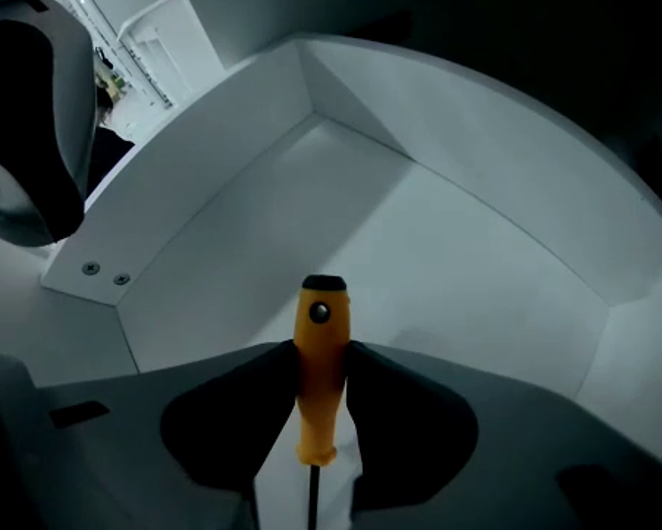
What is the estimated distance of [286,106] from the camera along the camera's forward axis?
16.7 centimetres

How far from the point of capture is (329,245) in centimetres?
15.4

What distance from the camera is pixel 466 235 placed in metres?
0.138

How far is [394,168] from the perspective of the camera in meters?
0.163

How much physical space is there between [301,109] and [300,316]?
18.8 cm

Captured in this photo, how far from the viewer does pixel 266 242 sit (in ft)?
0.530

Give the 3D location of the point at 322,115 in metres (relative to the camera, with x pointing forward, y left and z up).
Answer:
(0.188, 0.008, 0.147)

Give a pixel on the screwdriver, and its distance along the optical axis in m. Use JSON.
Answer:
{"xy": [320, 320], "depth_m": 0.107}

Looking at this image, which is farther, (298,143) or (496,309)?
(298,143)

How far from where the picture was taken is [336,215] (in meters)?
0.160

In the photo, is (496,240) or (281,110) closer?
(496,240)

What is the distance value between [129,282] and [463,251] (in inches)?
11.00

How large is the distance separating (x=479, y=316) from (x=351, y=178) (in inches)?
5.28

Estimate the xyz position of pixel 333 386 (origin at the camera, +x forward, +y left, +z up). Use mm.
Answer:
(108, -2, -63)

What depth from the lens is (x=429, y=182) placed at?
0.153 metres

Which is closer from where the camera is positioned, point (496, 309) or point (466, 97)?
point (466, 97)

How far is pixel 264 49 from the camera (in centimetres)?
12.6

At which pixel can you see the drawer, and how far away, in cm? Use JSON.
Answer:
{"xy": [473, 247], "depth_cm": 13.5}

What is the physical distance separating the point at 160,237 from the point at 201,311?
0.259 ft
